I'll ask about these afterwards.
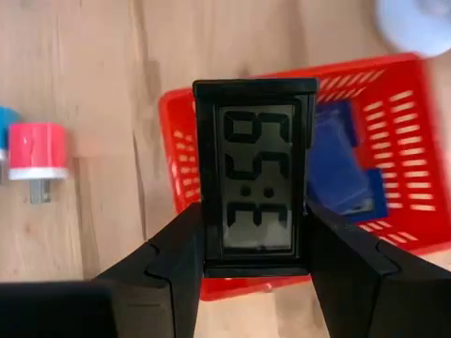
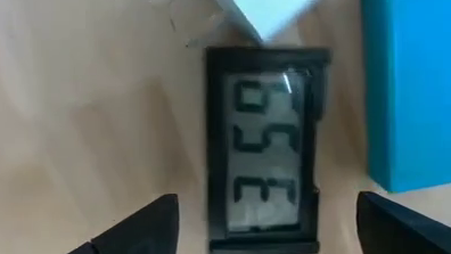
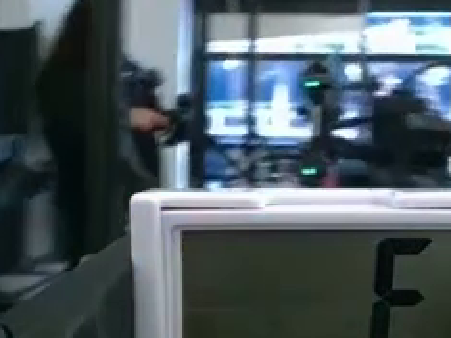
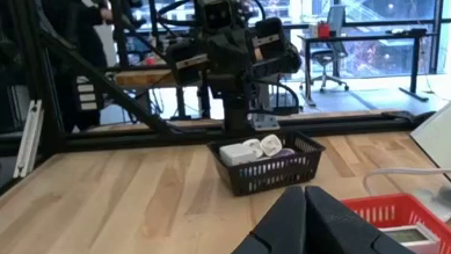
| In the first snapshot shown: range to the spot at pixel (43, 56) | 0.219m. |
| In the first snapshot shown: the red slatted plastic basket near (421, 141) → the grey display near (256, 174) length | 0.138m. |
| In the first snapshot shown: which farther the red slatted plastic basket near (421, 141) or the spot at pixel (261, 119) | The red slatted plastic basket near (421, 141). |
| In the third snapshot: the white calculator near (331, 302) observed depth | 0.093m. |
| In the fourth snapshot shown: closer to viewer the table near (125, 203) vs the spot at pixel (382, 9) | The table near (125, 203). |
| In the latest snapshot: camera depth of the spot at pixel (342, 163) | 0.615m. |
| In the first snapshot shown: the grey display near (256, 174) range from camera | 0.097m. |
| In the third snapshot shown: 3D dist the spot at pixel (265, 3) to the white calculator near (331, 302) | 4.020m. |
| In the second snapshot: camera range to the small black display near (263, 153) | 0.110m. |
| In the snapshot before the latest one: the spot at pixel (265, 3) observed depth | 3.958m. |
